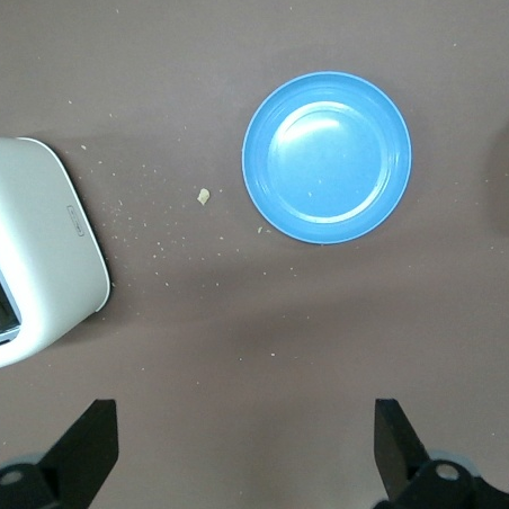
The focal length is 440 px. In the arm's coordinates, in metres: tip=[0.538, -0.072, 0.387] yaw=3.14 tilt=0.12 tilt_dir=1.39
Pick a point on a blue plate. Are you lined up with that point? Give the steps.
Blue plate: at (328, 145)
Going straight down, the gripper lands at: (273, 229)
Gap right in the image ≈ 0.068 m
Gap up in the image ≈ 0.102 m
Image right, in the arm's axes = (cos(yaw), sin(yaw)) = (cos(3.14), sin(3.14)) = (-1.000, 0.002)
Image up, in the arm's axes = (-sin(yaw), cos(yaw)) = (-0.002, -1.000)
Move = gap right × image right + gap up × image up = 0.068 × (-1.000, 0.002) + 0.102 × (-0.002, -1.000) = (-0.068, -0.102) m
Target = tip + move = (0.538, -0.072) + (-0.068, -0.102) = (0.470, -0.174) m
Length of the move = √((-0.068)² + (-0.102)²) = 0.123 m
Lined up (within 0.02 m)? 0.123 ≥ 0.02, so no
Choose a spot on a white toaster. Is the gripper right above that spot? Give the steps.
White toaster: at (9, 271)
Going straight down, the gripper lands at: (273, 229)
Gap right in the image ≈ -0.235 m
Gap up in the image ≈ -0.005 m
Image right, in the arm's axes = (cos(yaw), sin(yaw)) = (cos(3.14), sin(3.14)) = (-1.000, 0.002)
Image up, in the arm's axes = (-sin(yaw), cos(yaw)) = (-0.002, -1.000)
Move = gap right × image right + gap up × image up = -0.235 × (-1.000, 0.002) + (-0.005) × (-0.002, -1.000) = (0.235, 0.005) m
Target = tip + move = (0.538, -0.072) + (0.235, 0.005) = (0.773, -0.067) m
Length of the move = √(0.235² + 0.005²) = 0.235 m
Lined up (within 0.02 m)? 0.235 ≥ 0.02, so no
